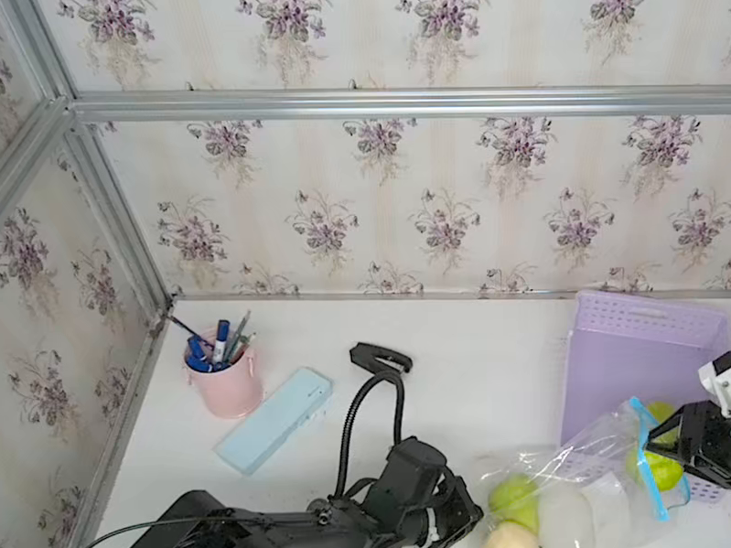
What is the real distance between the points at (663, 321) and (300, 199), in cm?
64.8
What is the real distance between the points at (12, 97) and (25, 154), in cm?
9.1
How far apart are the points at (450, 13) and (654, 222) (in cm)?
49.6
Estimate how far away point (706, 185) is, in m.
1.115
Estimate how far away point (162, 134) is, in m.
1.018
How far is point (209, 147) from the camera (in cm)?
103.5
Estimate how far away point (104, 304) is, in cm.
110.1
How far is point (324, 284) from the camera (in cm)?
123.8
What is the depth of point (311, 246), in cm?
119.0
